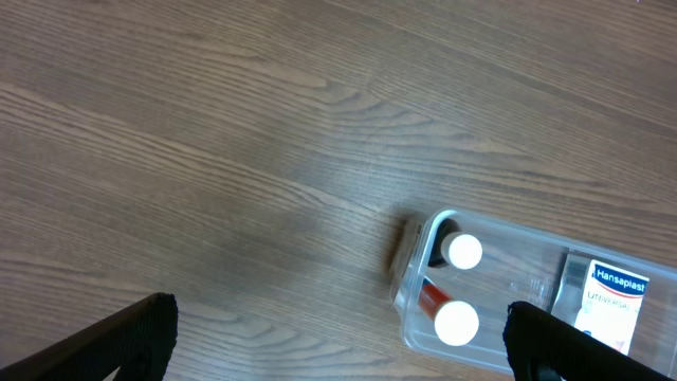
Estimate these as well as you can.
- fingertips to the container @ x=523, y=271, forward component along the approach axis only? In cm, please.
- 26.2 cm
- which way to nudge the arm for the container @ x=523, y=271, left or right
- right
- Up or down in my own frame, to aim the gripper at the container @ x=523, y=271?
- down
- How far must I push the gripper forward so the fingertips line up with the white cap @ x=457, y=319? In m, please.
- 0.123 m
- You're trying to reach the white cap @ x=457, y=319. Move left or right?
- right
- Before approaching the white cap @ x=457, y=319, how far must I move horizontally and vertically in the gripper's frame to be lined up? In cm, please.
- right: 9.1 cm / down: 13.2 cm
